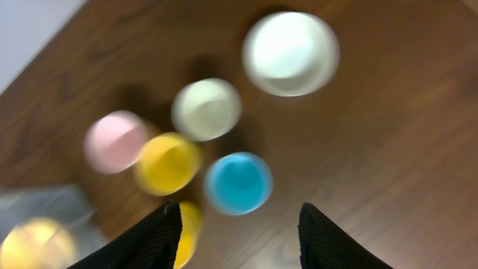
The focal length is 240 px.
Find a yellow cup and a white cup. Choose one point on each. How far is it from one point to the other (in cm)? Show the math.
Yellow cup: pixel (168, 164), depth ≈ 34.6 cm
White cup: pixel (206, 104), depth ≈ 34.4 cm
Gap across the image ≈ 10.1 cm
Depth gap = 34.6 - 34.4 = 0.2 cm
Distance = √(gap across the image² + depth gap²) = √(10.1² + 0.2²) = 10.1 cm
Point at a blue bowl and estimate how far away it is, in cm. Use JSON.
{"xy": [237, 182], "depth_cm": 38.4}
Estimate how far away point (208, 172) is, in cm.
39.5
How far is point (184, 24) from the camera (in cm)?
40.5
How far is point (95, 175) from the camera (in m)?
0.417
